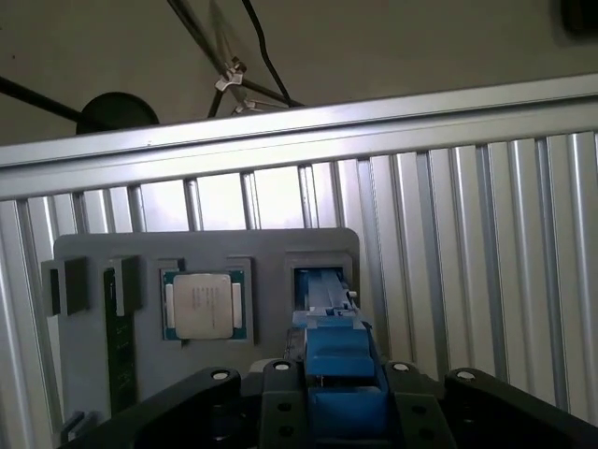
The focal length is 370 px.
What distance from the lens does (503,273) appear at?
0.839 ft

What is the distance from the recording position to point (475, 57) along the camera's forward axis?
1052 millimetres

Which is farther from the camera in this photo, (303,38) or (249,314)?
(303,38)

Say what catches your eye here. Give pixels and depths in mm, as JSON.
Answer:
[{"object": "grey fixture", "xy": [85, 253], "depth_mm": 248}, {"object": "disk", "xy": [338, 351], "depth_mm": 119}, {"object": "green memory module", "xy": [110, 341], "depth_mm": 228}]

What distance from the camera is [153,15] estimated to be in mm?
1090

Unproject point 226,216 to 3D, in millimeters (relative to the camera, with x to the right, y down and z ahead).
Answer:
(-50, -9, 257)

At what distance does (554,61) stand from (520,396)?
127.5cm

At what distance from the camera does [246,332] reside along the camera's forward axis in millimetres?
240

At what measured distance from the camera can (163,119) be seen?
1.09 meters

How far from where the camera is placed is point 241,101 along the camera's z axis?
38.34 inches

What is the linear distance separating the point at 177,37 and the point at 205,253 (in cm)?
106.6

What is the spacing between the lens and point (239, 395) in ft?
0.36

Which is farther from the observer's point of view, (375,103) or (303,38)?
(303,38)

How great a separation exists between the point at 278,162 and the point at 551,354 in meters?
0.23

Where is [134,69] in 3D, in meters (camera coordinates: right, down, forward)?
(-0.489, -0.476, 1.091)

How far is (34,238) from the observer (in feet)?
0.85

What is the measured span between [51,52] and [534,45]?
1421 millimetres
